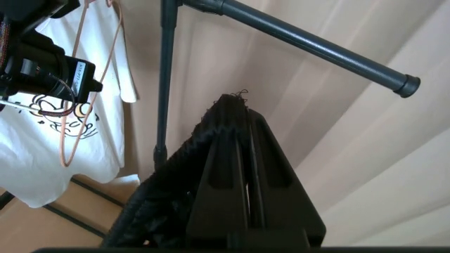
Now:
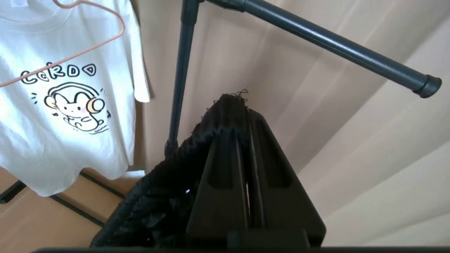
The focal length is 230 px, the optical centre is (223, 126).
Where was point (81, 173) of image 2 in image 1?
[72, 180]
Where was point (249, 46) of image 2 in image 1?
[236, 46]
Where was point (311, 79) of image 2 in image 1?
[299, 79]
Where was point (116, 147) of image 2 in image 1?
[106, 150]
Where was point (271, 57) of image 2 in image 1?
[258, 58]
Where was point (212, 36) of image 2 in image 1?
[198, 37]
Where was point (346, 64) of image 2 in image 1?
[333, 63]
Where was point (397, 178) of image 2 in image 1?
[388, 175]
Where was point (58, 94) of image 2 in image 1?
[43, 101]
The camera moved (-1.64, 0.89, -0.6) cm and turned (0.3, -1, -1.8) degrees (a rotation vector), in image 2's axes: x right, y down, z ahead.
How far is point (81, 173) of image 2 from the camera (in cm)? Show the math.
Match in image 1: (72, 180)
Lens distortion: small
Without the rotation = (72, 180) rotated by (-0.3, 1, 1.8) degrees = (76, 176)
Disparity in x = 76 - 81 = -5 px, too small to triangulate
Depth ≈ 127.0 cm
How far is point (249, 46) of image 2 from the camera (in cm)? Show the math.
Match in image 1: (236, 46)
Lens distortion: small
Without the rotation = (236, 46) rotated by (-0.3, 1, 1.8) degrees = (242, 48)
Disparity in x = 242 - 249 = -7 px, too small to triangulate
Depth ≈ 55.9 cm
